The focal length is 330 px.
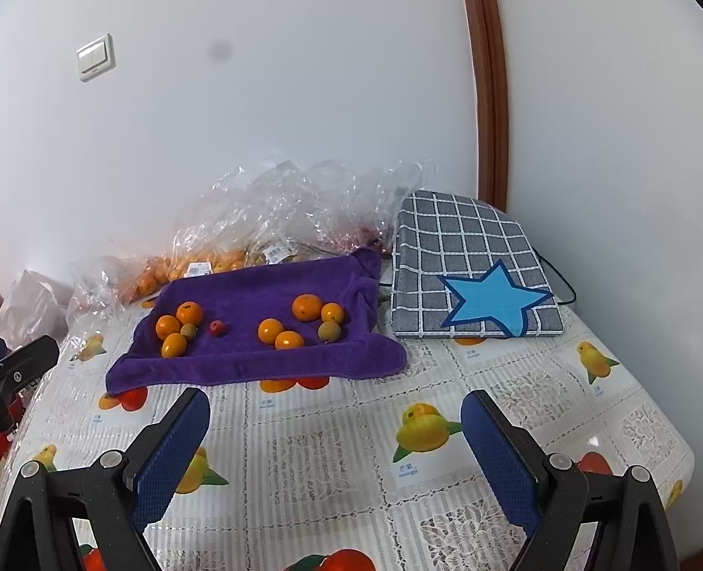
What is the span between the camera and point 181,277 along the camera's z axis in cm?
57.3

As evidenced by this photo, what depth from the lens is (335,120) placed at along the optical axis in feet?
1.957

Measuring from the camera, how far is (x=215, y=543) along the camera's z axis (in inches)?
7.79

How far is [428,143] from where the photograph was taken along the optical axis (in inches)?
25.73

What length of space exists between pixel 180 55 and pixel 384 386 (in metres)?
0.681

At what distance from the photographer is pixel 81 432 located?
28.6 cm

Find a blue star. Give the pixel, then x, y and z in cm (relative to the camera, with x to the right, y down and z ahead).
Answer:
(495,298), at (19.8, 1.6, 41.8)

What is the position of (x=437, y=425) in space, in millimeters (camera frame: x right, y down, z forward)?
(87, 138, 296)

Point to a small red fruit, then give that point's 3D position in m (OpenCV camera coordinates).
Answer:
(217, 328), at (-0.188, 0.060, 0.430)

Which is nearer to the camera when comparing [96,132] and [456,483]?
[456,483]

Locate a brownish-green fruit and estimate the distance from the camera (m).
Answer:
[330, 332], 0.401 m

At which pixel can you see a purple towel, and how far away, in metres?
(256,296), 0.515 metres

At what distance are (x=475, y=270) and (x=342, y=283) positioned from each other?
207mm

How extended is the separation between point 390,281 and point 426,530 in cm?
37.4

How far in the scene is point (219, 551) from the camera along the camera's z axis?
7.55 inches

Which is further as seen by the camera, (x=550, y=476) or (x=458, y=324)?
(x=458, y=324)

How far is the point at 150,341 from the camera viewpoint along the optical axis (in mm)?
410

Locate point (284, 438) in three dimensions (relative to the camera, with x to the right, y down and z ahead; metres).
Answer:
(-0.067, 0.154, 0.297)

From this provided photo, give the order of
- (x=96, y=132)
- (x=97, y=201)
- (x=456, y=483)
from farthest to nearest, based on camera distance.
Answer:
(x=97, y=201) > (x=96, y=132) > (x=456, y=483)

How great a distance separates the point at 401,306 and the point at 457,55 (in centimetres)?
57.3

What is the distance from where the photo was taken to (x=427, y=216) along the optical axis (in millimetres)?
555
